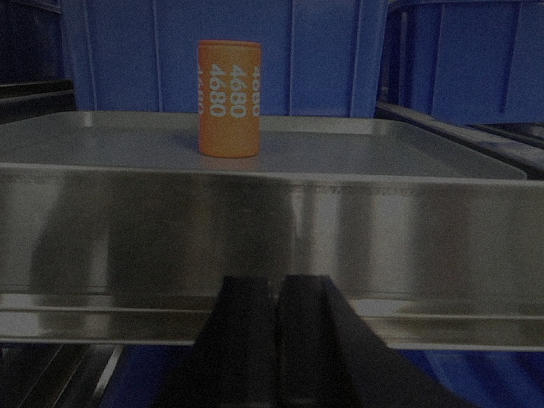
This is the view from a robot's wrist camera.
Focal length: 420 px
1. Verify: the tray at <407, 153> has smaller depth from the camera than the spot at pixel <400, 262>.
nope
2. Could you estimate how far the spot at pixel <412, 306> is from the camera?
0.233 m
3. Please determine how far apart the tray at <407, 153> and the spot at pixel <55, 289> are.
0.284 m
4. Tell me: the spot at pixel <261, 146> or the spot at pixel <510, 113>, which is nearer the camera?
the spot at pixel <261, 146>
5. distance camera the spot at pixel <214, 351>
0.082 m
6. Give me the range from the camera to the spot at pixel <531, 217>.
0.213 m
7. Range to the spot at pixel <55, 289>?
0.217 m
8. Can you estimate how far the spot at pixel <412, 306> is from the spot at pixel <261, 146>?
0.188 m
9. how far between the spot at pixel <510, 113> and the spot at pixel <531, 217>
0.472 m
